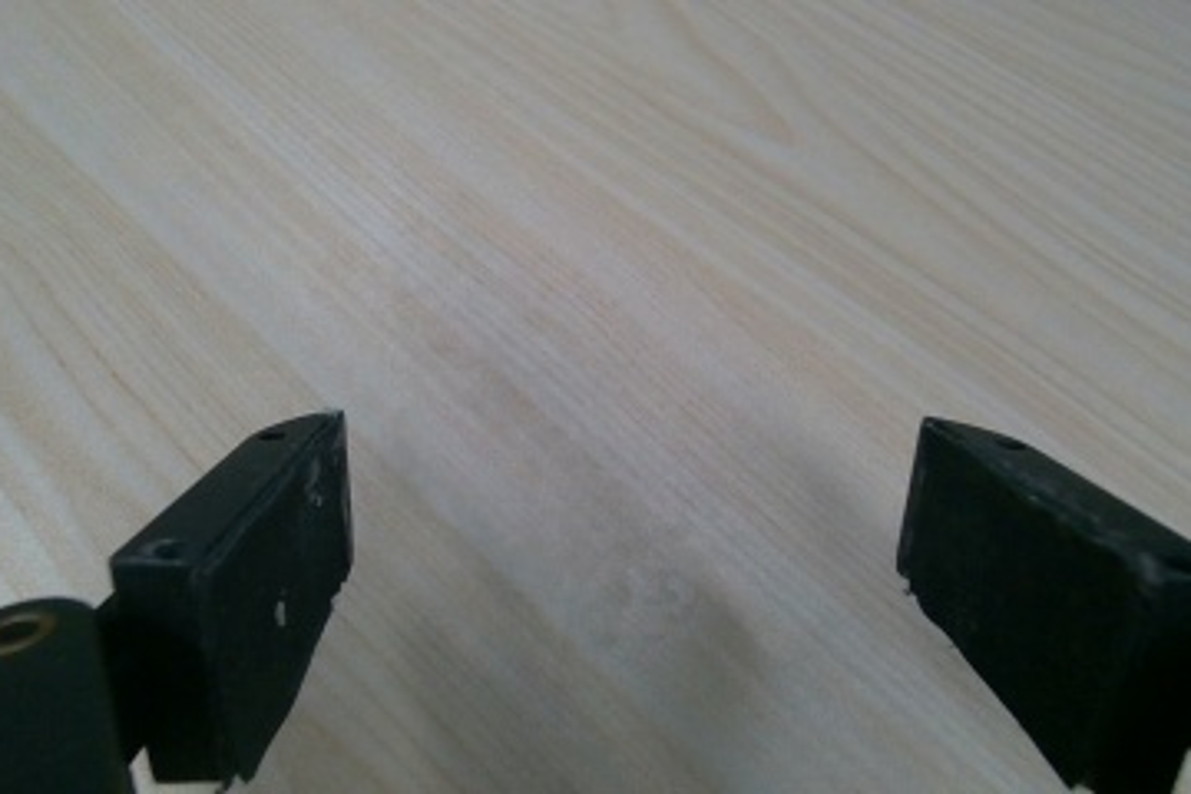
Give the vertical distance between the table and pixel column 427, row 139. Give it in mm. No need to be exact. 0 millimetres
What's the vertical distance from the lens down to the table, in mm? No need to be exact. 122 millimetres
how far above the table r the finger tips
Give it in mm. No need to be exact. 21 millimetres
